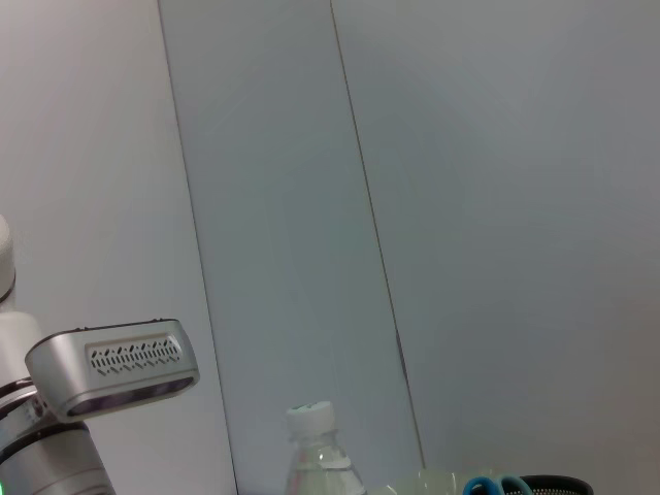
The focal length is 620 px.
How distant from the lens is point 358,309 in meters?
0.73

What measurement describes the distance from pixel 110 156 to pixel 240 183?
0.658 ft

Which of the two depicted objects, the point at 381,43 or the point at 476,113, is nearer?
the point at 476,113

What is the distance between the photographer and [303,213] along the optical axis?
2.591ft

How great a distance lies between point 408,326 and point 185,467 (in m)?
0.44

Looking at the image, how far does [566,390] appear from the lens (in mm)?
551

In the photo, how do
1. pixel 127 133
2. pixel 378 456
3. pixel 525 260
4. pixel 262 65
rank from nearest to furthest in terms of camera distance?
pixel 525 260
pixel 378 456
pixel 262 65
pixel 127 133

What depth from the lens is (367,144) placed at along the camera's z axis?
2.298ft

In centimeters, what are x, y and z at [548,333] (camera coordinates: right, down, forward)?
(18.8, 7.5, 55.9)

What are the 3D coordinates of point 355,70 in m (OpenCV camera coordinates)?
(0.020, -0.201, 0.706)

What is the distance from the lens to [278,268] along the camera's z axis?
83.4 cm

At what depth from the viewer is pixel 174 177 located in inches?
38.51

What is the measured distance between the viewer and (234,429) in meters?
0.94

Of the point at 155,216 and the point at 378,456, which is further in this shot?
the point at 155,216

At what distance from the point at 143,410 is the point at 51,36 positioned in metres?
0.54

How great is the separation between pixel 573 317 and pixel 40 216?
0.68 m

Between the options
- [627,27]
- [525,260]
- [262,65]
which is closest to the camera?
[627,27]

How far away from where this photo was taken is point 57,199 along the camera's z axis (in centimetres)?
85.6

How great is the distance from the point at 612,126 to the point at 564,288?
0.14m

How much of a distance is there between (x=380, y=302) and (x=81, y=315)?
1.379ft

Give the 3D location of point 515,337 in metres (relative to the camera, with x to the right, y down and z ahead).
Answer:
(0.166, 0.083, 0.584)

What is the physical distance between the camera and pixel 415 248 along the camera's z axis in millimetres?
661
